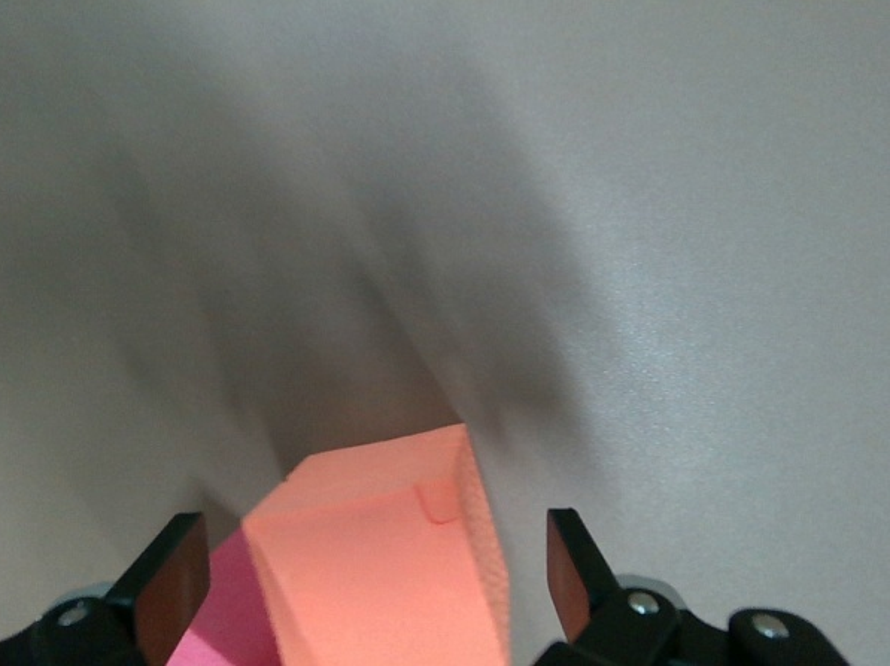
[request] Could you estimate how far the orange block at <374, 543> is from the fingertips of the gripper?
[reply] 13 millimeters.
